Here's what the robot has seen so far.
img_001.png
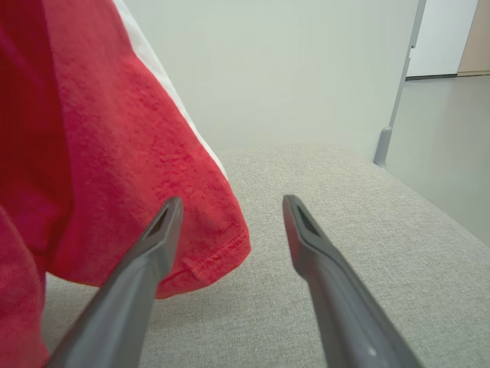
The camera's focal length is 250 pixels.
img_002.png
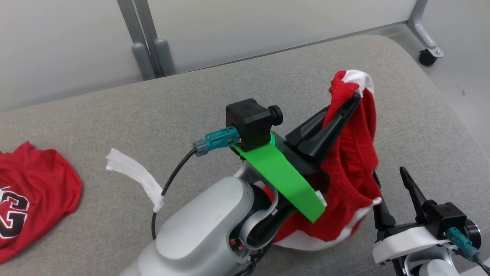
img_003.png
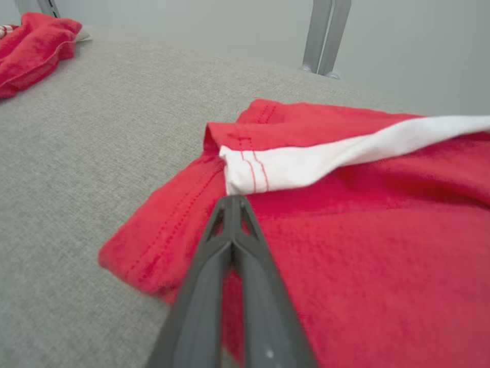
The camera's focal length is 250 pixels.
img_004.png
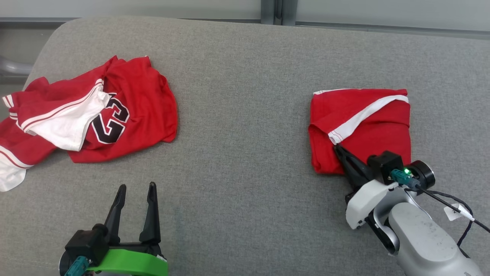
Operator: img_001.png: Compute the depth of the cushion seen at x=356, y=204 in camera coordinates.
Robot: 0.33 meters.
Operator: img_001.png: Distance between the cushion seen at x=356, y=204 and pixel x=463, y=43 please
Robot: 3.69 meters.
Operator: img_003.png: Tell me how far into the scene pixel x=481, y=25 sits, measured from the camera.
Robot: 0.44 meters.
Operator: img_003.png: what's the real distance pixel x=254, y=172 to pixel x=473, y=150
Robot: 0.10 meters.
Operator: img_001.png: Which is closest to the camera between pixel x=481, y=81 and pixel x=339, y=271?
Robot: Pixel x=339, y=271.
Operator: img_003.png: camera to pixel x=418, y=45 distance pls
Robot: 0.50 meters.
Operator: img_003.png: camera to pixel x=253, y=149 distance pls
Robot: 0.12 meters.
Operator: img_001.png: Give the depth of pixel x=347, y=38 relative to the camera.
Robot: 0.77 meters.
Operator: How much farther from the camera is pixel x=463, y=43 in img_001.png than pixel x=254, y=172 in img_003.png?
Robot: 2.73 meters.
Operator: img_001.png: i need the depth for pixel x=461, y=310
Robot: 0.21 meters.
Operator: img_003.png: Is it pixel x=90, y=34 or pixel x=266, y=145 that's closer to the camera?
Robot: Pixel x=266, y=145.
